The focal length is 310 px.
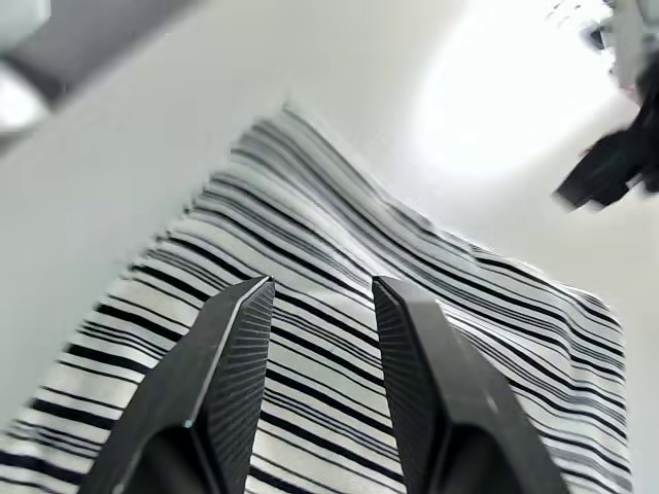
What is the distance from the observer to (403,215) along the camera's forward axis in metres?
0.23

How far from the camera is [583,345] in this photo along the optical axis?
24.0cm

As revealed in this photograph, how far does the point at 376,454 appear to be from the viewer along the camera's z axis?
161 millimetres

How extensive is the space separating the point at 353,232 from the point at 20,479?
0.632 ft

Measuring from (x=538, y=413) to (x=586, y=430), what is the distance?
41mm

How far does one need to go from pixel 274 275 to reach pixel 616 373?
27.1 cm

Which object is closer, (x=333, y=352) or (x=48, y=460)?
(x=48, y=460)

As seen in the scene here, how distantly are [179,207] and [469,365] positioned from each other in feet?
0.55

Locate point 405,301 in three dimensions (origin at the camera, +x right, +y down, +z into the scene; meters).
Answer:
(0.019, 0.009, 0.076)

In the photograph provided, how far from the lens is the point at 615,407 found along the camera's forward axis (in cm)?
22.3

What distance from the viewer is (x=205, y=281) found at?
0.539ft

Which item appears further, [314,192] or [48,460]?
[314,192]

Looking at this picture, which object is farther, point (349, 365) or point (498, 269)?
point (498, 269)

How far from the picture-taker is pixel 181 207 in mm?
174

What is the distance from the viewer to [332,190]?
0.711 ft

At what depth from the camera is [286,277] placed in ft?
0.59

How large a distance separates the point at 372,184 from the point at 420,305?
6.81 inches

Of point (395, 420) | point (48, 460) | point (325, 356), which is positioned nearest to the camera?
point (395, 420)

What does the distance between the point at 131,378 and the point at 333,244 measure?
12.5 cm

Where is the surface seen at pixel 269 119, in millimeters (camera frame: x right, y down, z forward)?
(-42, -104, 224)

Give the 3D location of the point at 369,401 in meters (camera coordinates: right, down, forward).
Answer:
(0.022, 0.074, 0.169)

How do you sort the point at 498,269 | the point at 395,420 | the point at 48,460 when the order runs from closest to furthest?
the point at 395,420, the point at 48,460, the point at 498,269

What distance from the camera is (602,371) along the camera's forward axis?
23.5cm
